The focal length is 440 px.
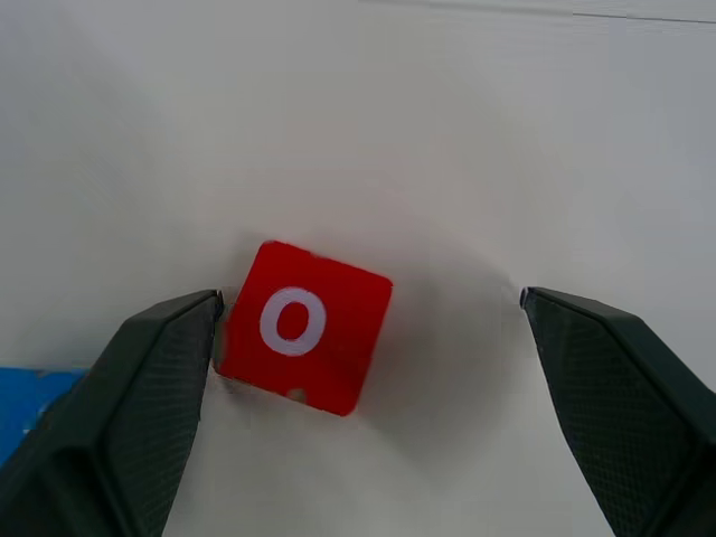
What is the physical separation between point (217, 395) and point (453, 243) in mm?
69

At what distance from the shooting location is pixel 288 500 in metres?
0.098

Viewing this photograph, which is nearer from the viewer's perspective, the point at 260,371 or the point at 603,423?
the point at 603,423

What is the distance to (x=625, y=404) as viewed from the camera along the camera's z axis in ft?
0.215

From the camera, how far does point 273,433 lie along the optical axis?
0.102 m

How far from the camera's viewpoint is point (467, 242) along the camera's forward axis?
114 millimetres

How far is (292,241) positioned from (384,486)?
0.063 meters

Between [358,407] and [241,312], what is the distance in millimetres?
36

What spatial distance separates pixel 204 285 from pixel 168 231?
0.017 meters

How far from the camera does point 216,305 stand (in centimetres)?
9.8

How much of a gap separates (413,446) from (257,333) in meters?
0.045

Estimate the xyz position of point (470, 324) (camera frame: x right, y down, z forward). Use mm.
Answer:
(29, 14, 110)

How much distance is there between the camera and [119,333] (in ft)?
0.230

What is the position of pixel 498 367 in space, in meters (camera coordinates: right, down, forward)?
(0.036, 0.024, 0.108)

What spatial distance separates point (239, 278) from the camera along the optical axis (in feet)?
0.363

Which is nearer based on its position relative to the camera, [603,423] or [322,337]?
[603,423]

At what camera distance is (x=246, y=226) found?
0.371 feet

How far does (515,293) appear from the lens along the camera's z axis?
11.2 cm

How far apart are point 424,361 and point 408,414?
1.3 centimetres

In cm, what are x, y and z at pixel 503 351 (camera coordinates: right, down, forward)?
(3.7, 2.1, 10.9)
